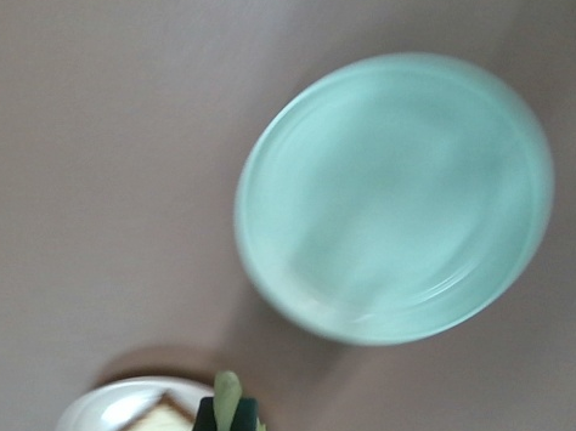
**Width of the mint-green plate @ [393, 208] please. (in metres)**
Approximately 0.211m

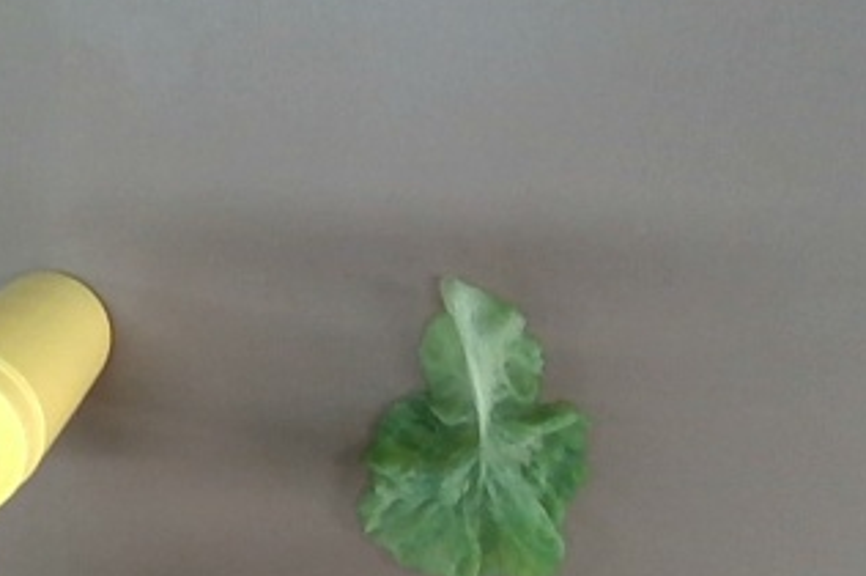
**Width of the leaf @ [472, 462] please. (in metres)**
Approximately 0.106m

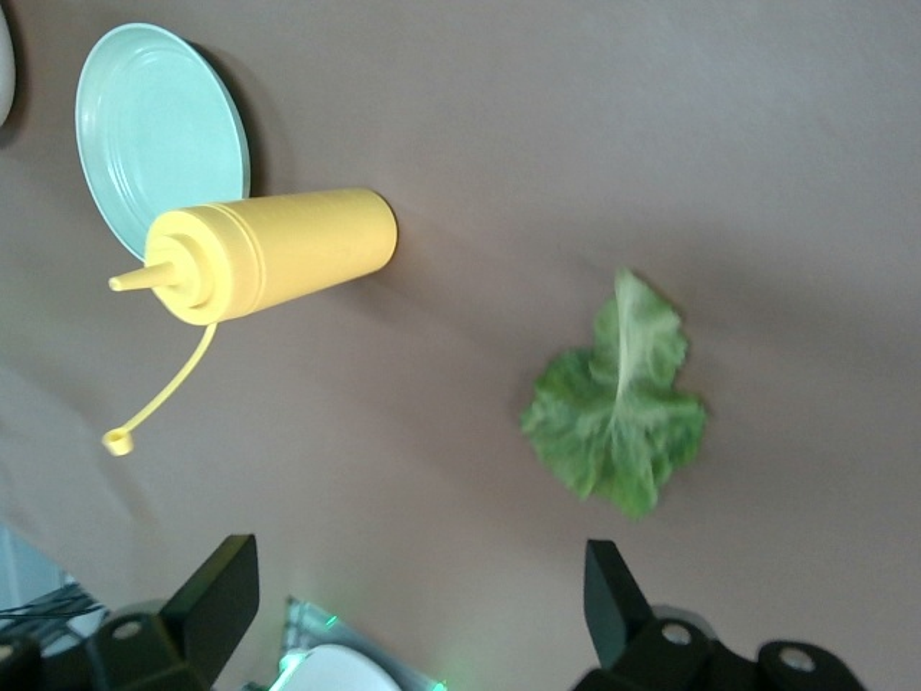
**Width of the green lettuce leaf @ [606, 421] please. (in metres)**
Approximately 0.110m

